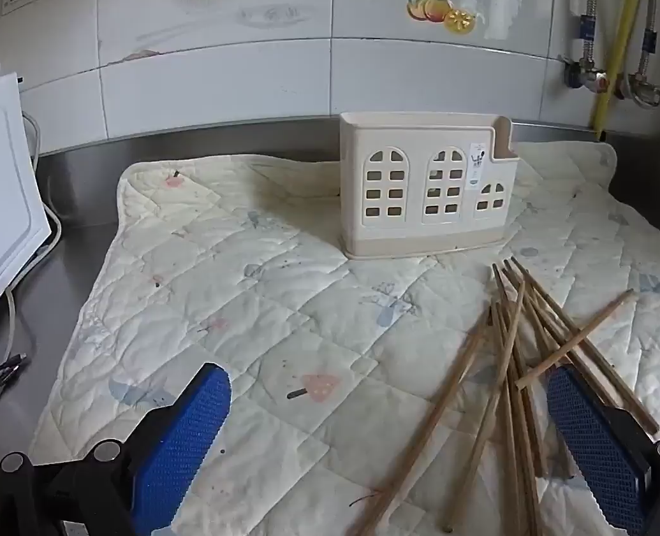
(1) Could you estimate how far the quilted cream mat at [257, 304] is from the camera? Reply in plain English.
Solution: The camera sees the quilted cream mat at [257, 304] at a depth of 14.0 in.
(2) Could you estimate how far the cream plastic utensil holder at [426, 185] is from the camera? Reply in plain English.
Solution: The camera sees the cream plastic utensil holder at [426, 185] at a depth of 14.8 in.
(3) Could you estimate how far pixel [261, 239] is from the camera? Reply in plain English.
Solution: The camera sees pixel [261, 239] at a depth of 17.8 in.
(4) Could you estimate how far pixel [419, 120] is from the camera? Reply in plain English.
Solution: The camera sees pixel [419, 120] at a depth of 15.1 in.
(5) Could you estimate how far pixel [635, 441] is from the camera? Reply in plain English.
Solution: The camera sees pixel [635, 441] at a depth of 2.4 in.
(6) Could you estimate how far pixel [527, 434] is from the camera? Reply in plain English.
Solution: The camera sees pixel [527, 434] at a depth of 8.7 in.
